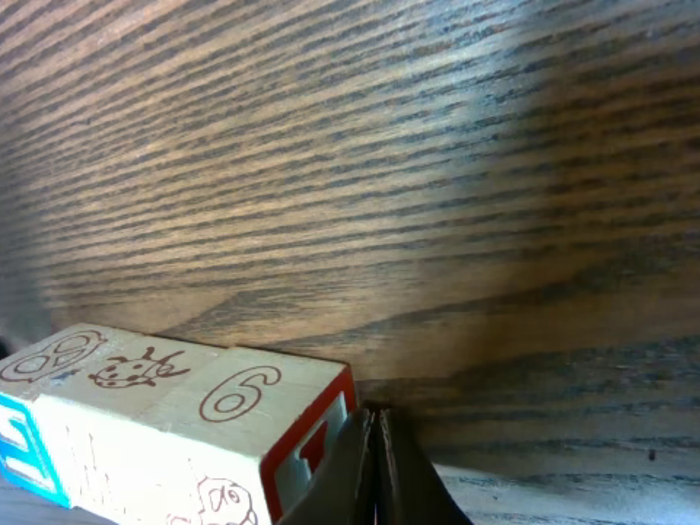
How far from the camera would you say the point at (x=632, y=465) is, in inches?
2.9
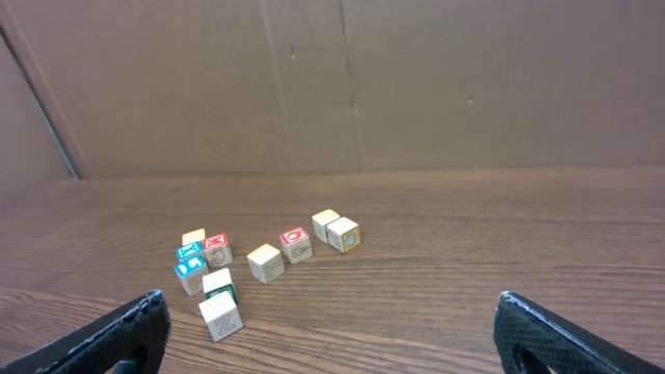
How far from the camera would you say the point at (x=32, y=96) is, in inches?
33.6
